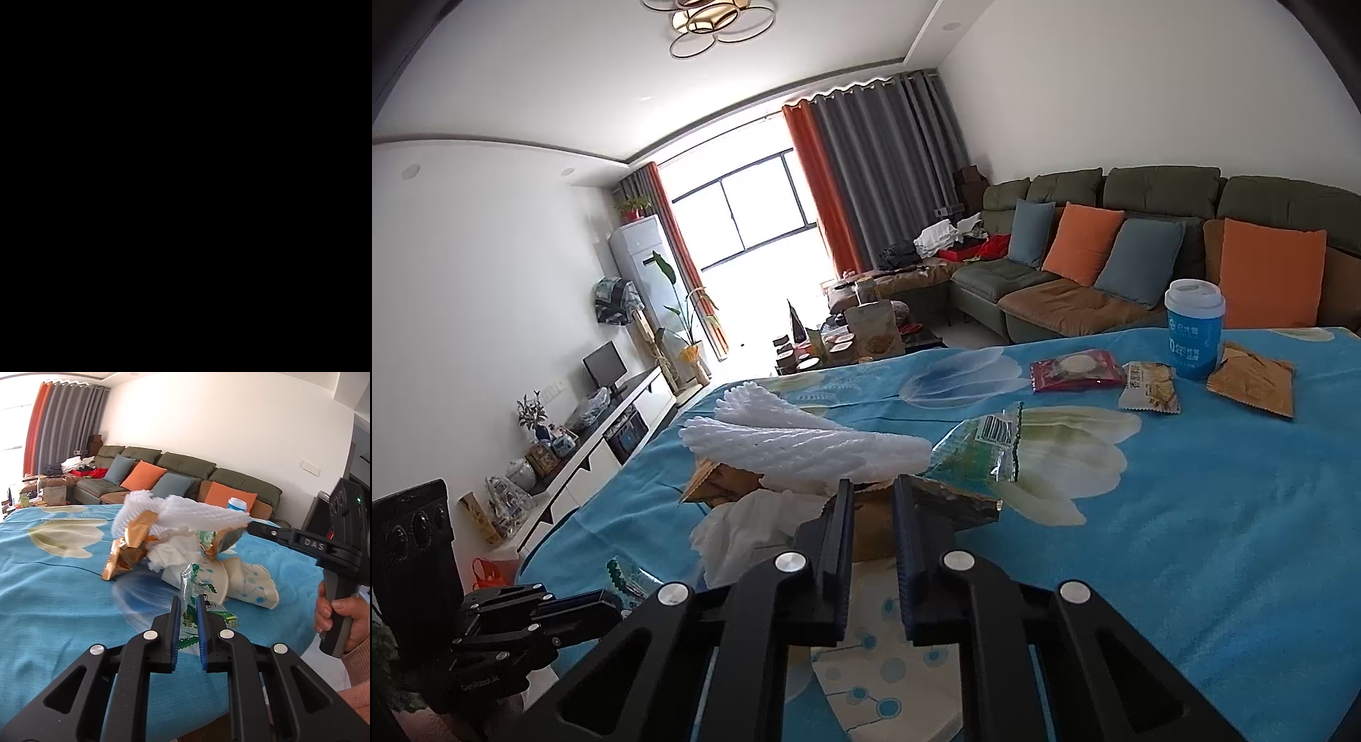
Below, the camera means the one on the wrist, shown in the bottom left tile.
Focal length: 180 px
Q: In this picture, how far from the camera is pixel (204, 575)?
1. 28.7 centimeters 2. 20.4 centimeters 3. 40.4 centimeters 4. 14.5 centimeters
A: 2.
Q: What's nearer the camera in this picture, pixel (85, 474) or pixel (228, 513)?
1. pixel (85, 474) 2. pixel (228, 513)
A: 2.
Q: Could you figure out which of pixel (66, 597) and pixel (308, 550) is farther away?
1. pixel (308, 550) 2. pixel (66, 597)
A: 2.
